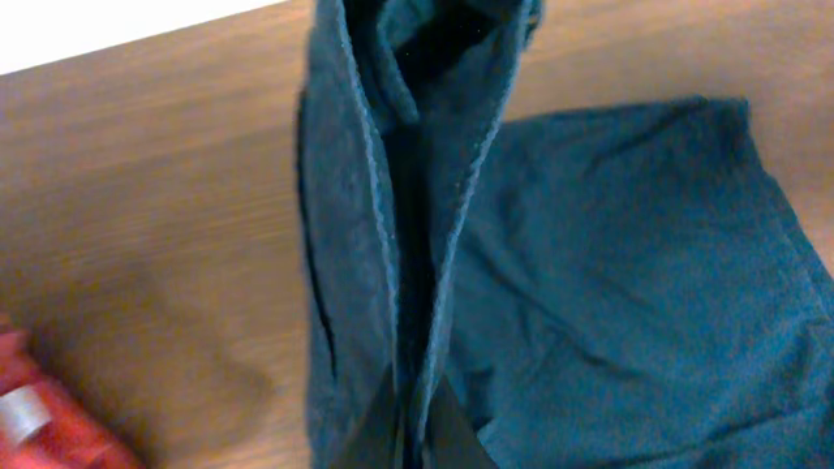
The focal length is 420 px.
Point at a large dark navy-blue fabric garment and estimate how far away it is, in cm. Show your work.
Location: (563, 261)
Edges: (305, 233), (802, 233)
Span in pixels = 802 - 305 = 497 px
True span ≈ 34.5 cm
Distance = focal length × true span / span in pixels = 420 × 34.5 / 497 = 29.2 cm
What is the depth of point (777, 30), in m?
0.334
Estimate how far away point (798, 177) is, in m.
0.291
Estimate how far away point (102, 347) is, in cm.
31.6
